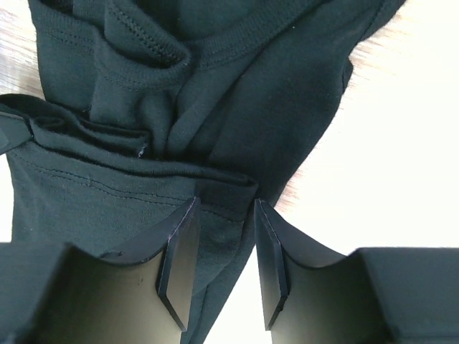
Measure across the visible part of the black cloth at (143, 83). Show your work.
True span ≈ 15.7 cm
Endpoints: (32, 18), (293, 172)
Apparent span = √((293 − 32)² + (172 − 18)²) = 303 px
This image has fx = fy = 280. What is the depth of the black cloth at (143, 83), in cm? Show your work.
Depth = focal length × true span ÷ apparent span = 280 × 15.7 ÷ 303 = 14.5 cm
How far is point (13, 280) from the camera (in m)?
0.03
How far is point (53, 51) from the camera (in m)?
0.15
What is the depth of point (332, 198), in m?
0.16
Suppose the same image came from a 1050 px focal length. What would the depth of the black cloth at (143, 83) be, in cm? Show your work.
Depth = focal length × true span ÷ apparent span = 1050 × 15.7 ÷ 303 = 54.4 cm
